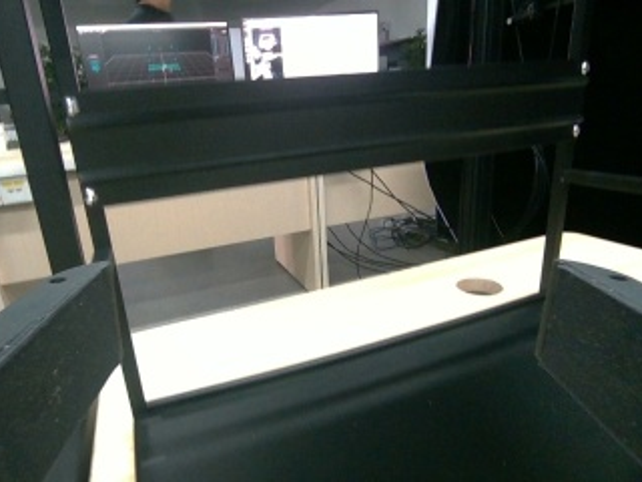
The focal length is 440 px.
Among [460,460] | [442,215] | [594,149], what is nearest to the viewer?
[460,460]

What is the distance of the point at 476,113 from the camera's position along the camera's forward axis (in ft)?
0.964

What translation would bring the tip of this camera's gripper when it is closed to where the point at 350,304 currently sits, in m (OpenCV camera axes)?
(0.024, 0.052, 0.293)

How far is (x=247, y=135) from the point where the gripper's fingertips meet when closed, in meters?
0.144

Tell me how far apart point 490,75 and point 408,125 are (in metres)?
0.070

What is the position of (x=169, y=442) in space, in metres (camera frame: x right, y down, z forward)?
(-0.083, 0.110, 0.231)

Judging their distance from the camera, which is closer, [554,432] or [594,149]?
[554,432]

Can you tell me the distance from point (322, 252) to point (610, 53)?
3.493 feet

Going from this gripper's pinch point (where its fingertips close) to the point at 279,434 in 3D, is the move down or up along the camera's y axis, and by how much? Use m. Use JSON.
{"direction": "down", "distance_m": 0.100}

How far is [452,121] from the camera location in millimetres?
288

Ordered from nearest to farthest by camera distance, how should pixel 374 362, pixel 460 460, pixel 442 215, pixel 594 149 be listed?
1. pixel 460 460
2. pixel 374 362
3. pixel 594 149
4. pixel 442 215

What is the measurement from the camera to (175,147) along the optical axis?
221 millimetres

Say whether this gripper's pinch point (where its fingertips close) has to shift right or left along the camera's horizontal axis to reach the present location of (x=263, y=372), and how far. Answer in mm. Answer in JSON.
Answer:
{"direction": "left", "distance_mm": 40}

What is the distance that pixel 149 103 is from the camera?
20.8cm

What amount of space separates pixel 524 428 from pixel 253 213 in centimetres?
139.2

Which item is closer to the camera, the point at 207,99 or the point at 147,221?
the point at 207,99

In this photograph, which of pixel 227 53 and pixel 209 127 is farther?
pixel 227 53

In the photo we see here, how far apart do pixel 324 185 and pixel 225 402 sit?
141.5 cm

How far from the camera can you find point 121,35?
1.608 meters

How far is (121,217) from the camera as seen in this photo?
4.594ft

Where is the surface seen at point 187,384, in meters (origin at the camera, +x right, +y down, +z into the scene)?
(-0.092, 0.099, 0.292)

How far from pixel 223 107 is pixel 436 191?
4.649 ft

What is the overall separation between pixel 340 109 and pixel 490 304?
9.43 inches

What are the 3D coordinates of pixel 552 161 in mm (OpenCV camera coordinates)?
(672, -231, 1313)

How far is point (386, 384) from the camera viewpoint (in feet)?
0.896

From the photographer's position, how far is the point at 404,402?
257 millimetres

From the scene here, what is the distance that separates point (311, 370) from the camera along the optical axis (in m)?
0.288
